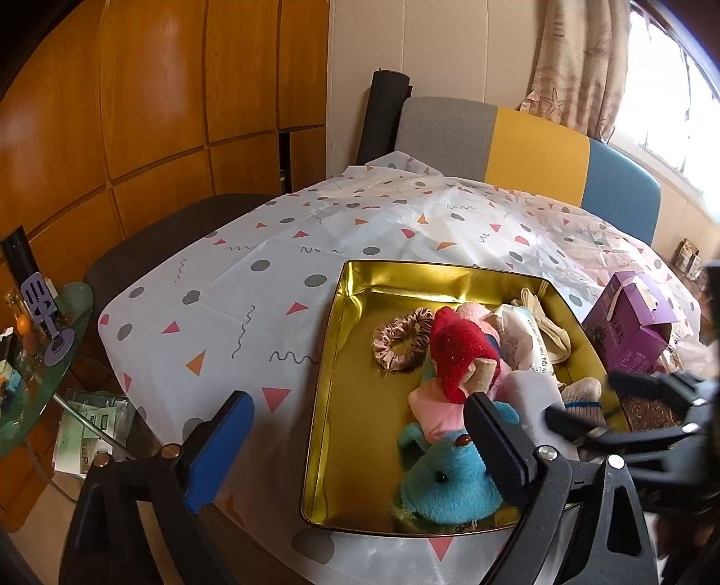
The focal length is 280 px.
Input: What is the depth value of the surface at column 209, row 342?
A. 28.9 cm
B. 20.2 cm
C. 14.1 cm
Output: A. 28.9 cm
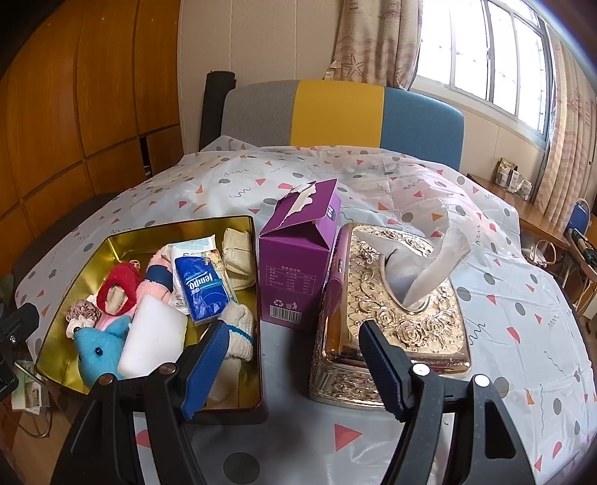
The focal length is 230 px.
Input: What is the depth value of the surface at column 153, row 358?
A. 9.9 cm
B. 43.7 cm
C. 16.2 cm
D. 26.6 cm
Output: C. 16.2 cm
